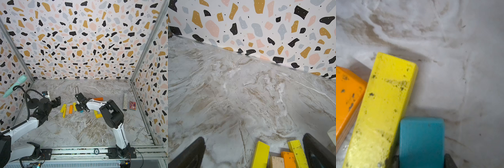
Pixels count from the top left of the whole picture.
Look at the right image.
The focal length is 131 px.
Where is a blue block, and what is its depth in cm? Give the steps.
Position in the image: (421, 133)
Edges: (398, 161), (443, 162)
Size in the image = sqrt((443 - 398)**2 + (162 - 161)**2) = 45 px
Real size ~ 2.8 cm
Distance from the camera = focal length * real size / size in the image = 131 * 2.8 / 45 = 8.2 cm
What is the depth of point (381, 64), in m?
0.091
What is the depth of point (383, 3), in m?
0.109
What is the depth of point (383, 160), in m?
0.086
